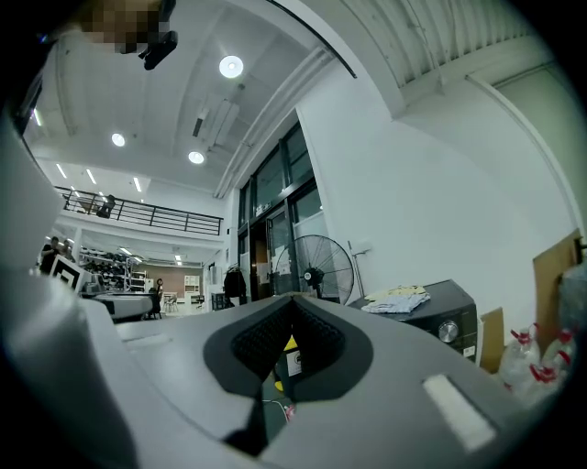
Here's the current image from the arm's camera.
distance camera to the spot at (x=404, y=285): 0.9m.
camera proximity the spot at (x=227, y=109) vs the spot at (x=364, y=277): The spot at (x=364, y=277).
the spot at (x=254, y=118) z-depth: 3.5m.
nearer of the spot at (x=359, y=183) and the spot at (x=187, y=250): The spot at (x=359, y=183).
